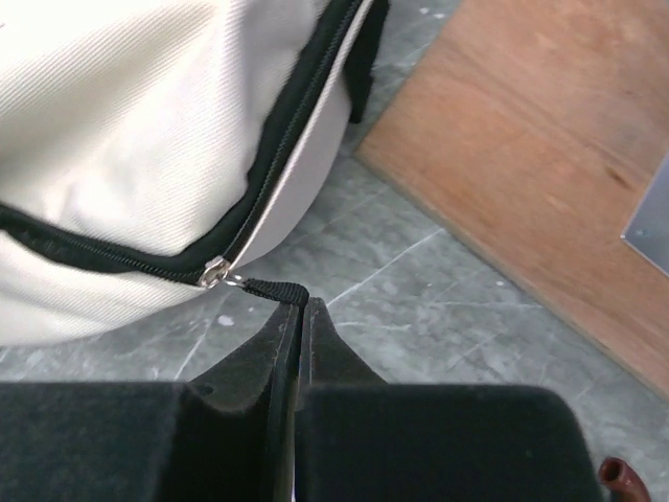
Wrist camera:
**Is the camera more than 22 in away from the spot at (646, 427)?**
no

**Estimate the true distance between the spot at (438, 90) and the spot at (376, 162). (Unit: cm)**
roughly 6.0 cm

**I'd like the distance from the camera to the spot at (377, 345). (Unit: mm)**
roughly 273 mm

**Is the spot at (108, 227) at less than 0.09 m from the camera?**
no

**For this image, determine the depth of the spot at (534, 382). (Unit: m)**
roughly 0.295 m

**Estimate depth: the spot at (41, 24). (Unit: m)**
roughly 0.133 m

